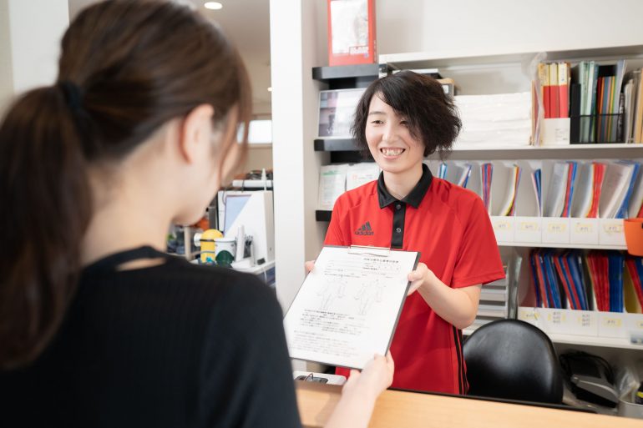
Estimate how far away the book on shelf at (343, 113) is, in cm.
283.0
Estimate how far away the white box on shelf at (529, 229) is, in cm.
241.4
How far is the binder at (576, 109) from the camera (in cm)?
235.4
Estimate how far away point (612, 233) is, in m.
2.312
